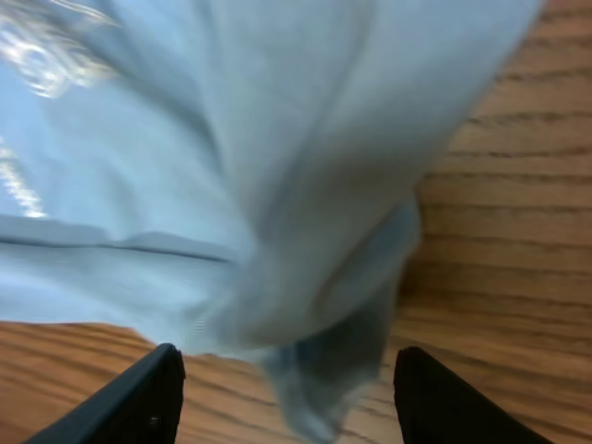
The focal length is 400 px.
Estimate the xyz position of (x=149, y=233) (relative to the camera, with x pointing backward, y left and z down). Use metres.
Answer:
(-0.140, 0.051, 0.004)

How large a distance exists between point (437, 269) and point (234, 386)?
79 mm

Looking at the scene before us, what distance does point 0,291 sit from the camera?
0.151 m

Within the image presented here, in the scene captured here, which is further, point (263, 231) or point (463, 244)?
point (463, 244)

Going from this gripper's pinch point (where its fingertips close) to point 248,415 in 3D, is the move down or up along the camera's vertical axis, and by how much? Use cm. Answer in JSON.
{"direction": "down", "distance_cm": 3.3}

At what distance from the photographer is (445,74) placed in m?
0.098

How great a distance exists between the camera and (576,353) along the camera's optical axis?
11.5 cm

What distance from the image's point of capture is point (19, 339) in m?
0.161

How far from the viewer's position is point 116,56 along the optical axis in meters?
0.134

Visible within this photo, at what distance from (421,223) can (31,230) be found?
145mm

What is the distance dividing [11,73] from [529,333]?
7.92 inches

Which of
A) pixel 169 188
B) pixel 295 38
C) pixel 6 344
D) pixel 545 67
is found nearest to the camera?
pixel 295 38

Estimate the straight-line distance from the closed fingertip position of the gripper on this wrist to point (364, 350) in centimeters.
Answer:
2.9

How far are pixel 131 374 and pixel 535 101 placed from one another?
0.122m

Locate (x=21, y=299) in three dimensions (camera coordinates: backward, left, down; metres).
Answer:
(-0.150, 0.105, 0.030)

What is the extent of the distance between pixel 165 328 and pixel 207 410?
3.4 centimetres

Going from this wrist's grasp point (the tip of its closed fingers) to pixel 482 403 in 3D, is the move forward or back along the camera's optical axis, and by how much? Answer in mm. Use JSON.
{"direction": "back", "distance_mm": 30}

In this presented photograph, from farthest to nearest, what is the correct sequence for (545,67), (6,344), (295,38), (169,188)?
(6,344), (169,188), (545,67), (295,38)

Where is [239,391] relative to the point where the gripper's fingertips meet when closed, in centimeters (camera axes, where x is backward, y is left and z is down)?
(-4.4, 1.7, 2.5)

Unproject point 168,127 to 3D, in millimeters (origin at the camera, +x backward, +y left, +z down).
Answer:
(-125, 40, -30)

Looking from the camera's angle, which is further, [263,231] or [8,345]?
[8,345]

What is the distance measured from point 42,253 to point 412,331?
136 millimetres

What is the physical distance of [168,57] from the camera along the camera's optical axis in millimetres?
136

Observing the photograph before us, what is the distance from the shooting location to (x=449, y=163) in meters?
0.119

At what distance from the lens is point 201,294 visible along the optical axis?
13.3 cm

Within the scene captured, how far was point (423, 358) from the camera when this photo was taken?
0.084m

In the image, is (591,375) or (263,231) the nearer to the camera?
(263,231)
